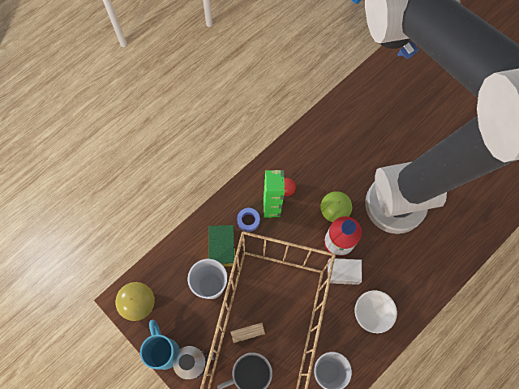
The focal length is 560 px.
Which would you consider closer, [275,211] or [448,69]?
[448,69]

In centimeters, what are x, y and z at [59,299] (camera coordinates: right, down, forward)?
(-73.9, 38.8, 205.1)

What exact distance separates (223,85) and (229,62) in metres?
0.11

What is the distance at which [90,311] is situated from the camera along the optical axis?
2039 millimetres

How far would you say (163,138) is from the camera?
2255mm

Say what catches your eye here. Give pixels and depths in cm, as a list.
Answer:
- bottle (342, 236): 117.2 cm
- cup (208, 279): 125.6 cm

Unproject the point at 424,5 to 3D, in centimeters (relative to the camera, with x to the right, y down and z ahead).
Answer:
(24.4, -28.0, 82.1)

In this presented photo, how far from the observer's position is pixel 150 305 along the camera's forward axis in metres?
1.19

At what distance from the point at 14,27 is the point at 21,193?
765 mm

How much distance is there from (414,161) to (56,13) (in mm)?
1956

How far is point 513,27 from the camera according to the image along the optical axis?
1.48m

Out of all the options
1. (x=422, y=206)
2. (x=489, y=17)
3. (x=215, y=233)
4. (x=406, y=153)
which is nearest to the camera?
(x=422, y=206)

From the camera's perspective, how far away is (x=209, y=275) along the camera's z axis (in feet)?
4.13

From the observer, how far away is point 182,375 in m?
1.09

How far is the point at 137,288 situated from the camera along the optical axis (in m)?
1.18

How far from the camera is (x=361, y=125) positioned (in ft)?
4.54

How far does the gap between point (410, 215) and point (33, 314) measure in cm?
145.1

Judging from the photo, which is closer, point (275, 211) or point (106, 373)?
point (275, 211)
